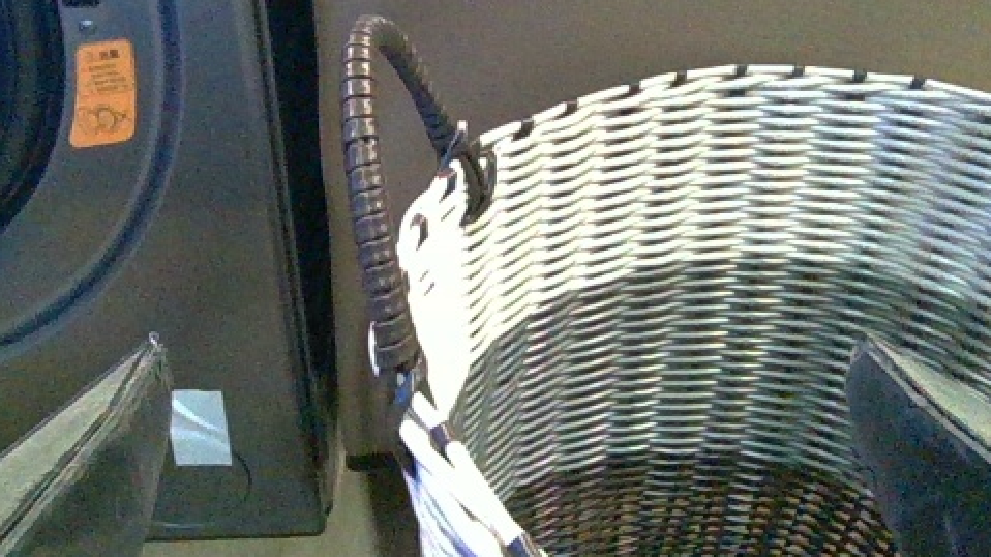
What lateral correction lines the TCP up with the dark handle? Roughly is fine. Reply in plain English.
It comes to 1 inch left.
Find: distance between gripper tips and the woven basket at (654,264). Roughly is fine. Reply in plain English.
Looks like 15 inches.
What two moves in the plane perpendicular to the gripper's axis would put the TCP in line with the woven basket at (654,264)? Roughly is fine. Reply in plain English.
Move the gripper 5 inches to the right and 8 inches down.
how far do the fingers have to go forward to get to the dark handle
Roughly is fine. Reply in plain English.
I'd say 6 inches.
